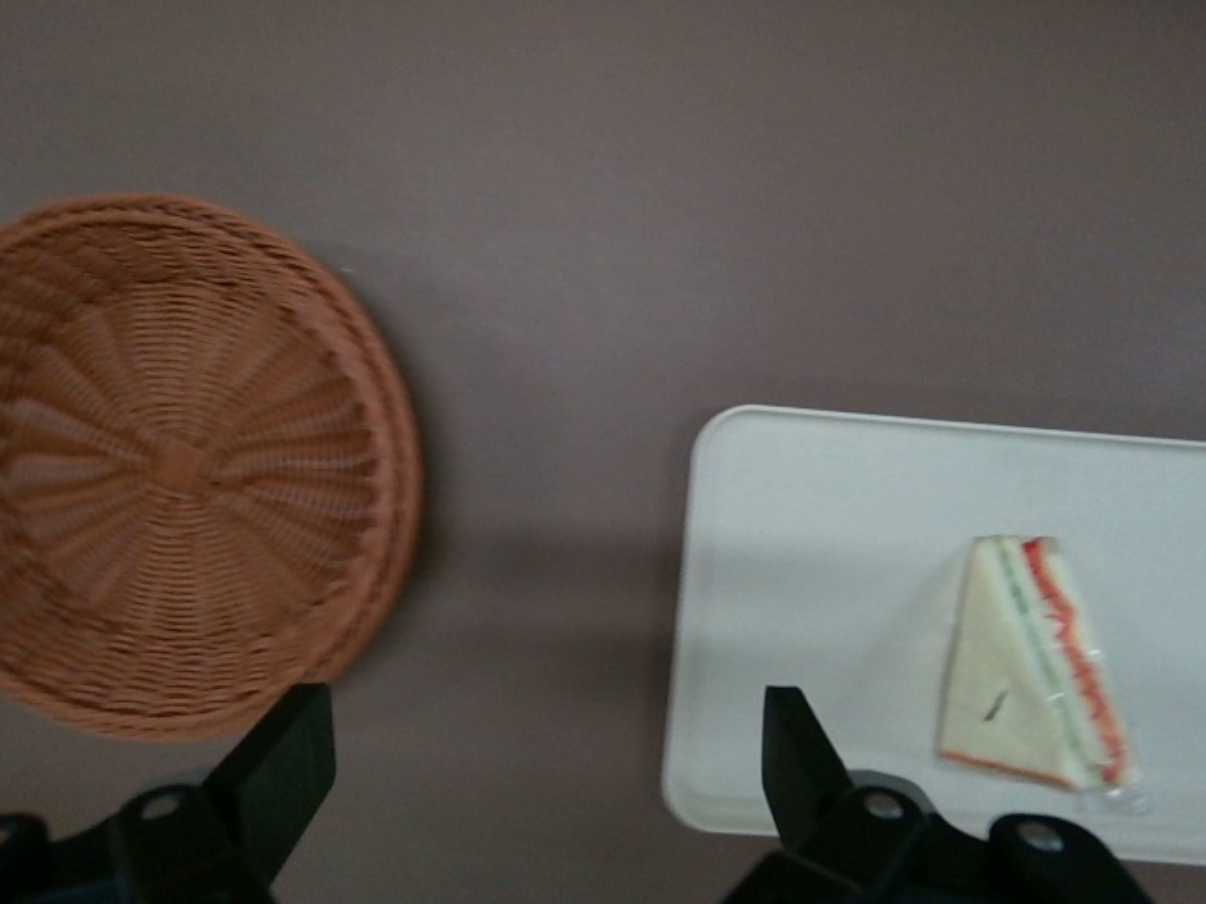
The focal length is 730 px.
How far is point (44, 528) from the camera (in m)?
0.43
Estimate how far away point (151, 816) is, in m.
0.10
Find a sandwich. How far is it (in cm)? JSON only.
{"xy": [1031, 665], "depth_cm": 41.2}
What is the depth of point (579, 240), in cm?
42.9
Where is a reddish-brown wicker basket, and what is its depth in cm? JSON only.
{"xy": [181, 464], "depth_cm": 42.4}
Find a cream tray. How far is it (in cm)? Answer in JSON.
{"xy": [792, 565], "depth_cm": 44.3}
